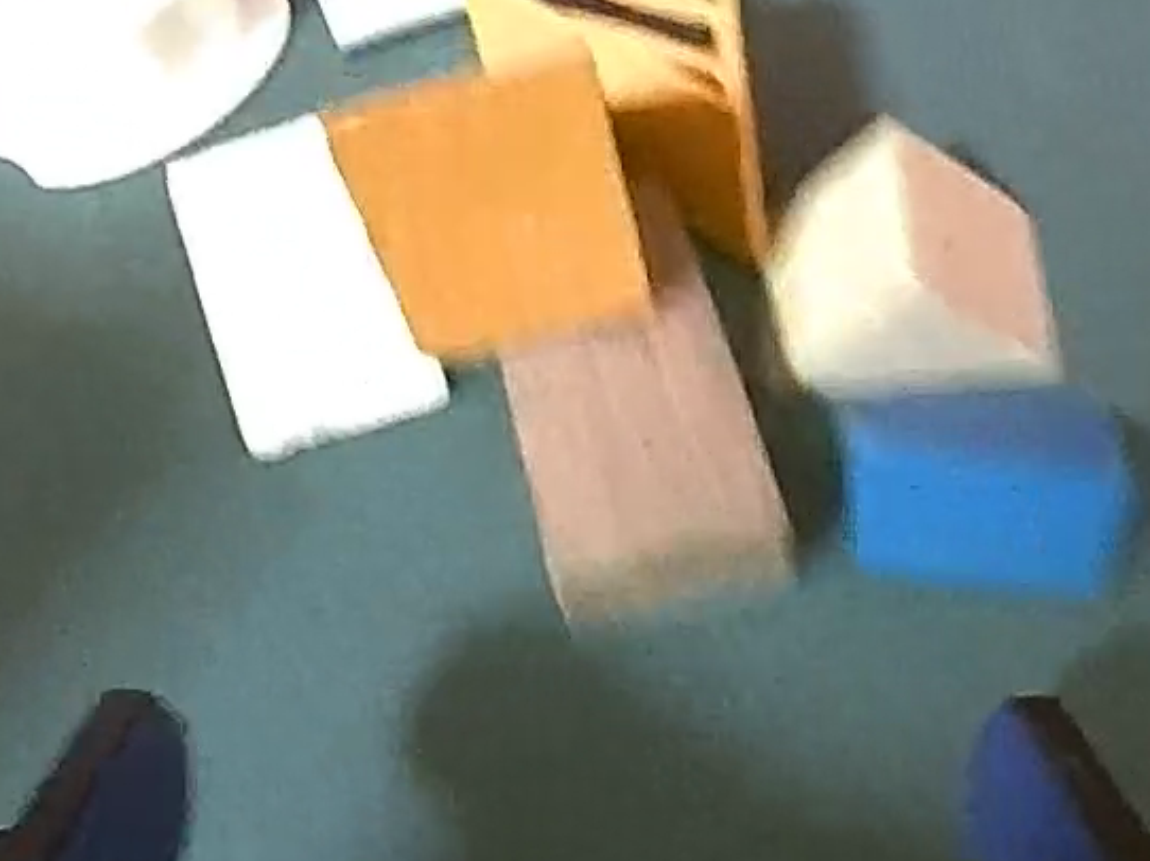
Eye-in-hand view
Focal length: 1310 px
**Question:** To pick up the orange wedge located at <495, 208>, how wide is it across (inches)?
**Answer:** Looks like 1.2 inches.

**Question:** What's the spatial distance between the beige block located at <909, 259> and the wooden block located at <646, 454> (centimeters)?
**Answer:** Looks like 4.0 centimeters.

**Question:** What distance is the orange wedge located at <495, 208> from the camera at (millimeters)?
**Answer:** Around 146 millimeters.

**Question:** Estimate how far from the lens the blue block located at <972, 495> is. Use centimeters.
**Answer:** Somewhere near 13.7 centimeters.

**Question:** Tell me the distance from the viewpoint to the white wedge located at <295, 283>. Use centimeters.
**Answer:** Roughly 17.5 centimeters.

